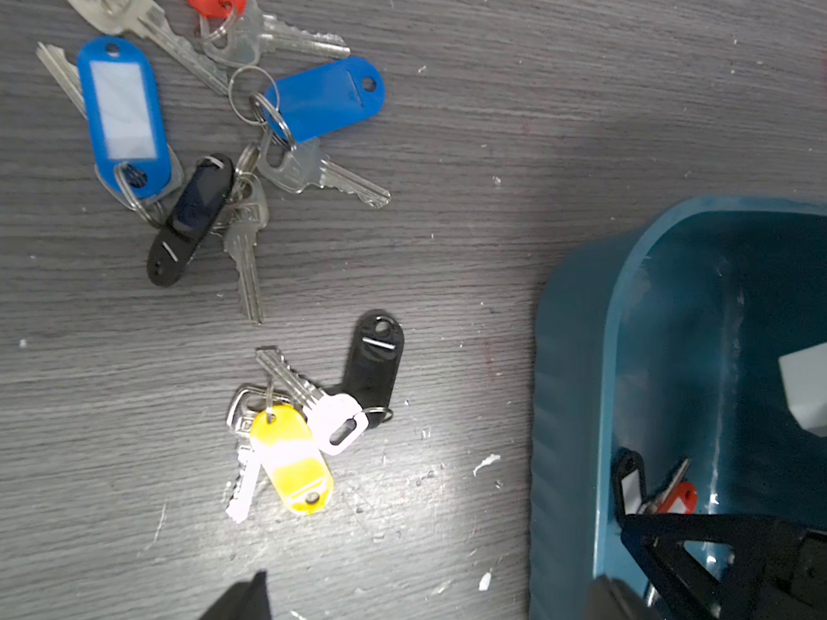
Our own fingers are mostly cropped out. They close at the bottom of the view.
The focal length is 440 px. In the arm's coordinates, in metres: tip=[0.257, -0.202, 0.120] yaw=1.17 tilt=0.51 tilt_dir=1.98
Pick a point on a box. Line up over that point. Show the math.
Box: pixel (564, 457)
Spot straight below the gripper: (330, 457)
Error right in the image ~ 0.091 m
Error up in the image ~ 0.001 m
Image right, in the arm's axes = (cos(yaw), sin(yaw)) = (cos(1.17), sin(1.17)) = (0.390, 0.921)
Image up, in the arm's axes = (-sin(yaw), cos(yaw)) = (-0.921, 0.390)
Move = error right * image right + error up * image up = 0.091 * (0.390, 0.921) + 0.001 * (-0.921, 0.390) = (0.035, 0.084) m
New position = tip + move = (0.257, -0.202) + (0.035, 0.084) = (0.292, -0.118) m
Length of the move = sqrt(0.035**2 + 0.084**2) = 0.091 m
Lined up already (within 0.02 m)? 0.091 >= 0.02, so no
